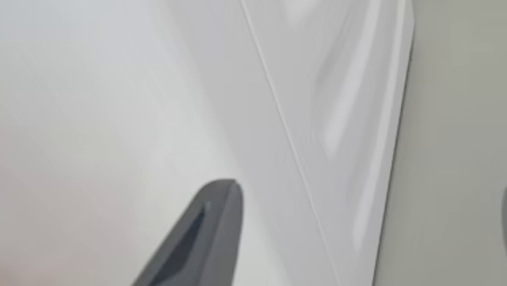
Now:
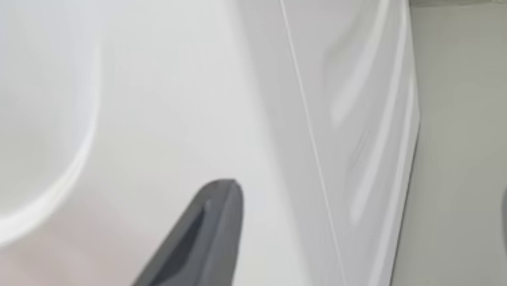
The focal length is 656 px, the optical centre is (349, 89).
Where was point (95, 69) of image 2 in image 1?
out of view
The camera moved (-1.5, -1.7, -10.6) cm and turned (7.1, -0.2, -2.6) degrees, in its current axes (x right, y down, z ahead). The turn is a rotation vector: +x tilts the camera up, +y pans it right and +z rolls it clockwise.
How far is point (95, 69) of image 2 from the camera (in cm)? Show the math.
Match in image 1: out of view, so can't triangulate
Depth ≈ 30.5 cm
